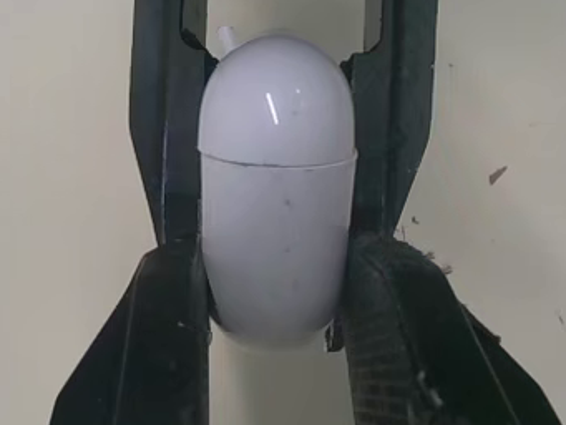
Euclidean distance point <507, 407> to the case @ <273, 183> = 3 cm
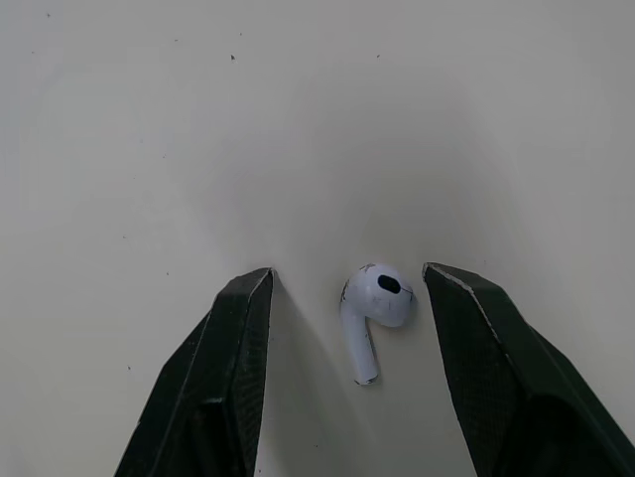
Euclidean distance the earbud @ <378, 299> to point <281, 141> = 5 cm
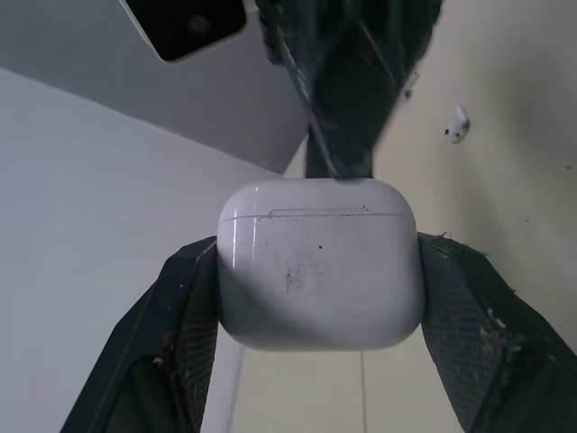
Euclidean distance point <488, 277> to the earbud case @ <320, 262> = 3 cm
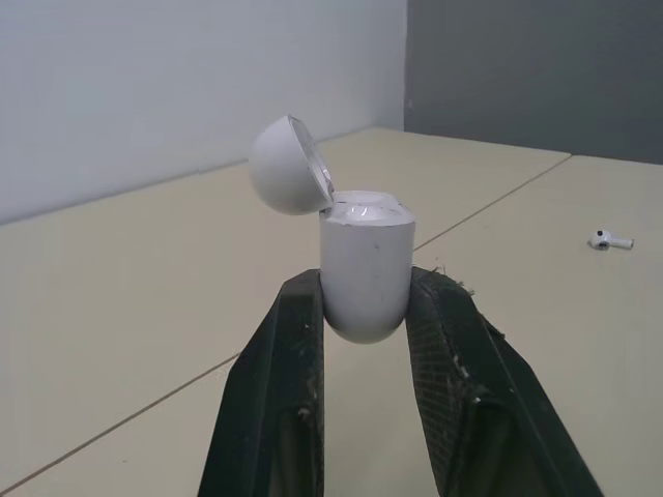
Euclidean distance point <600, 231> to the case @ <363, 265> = 35 cm
